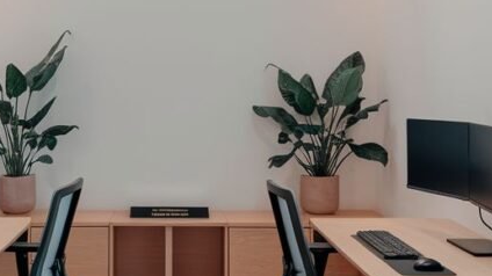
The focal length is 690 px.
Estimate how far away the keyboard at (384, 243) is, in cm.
304.1
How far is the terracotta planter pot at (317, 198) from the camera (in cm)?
469.1
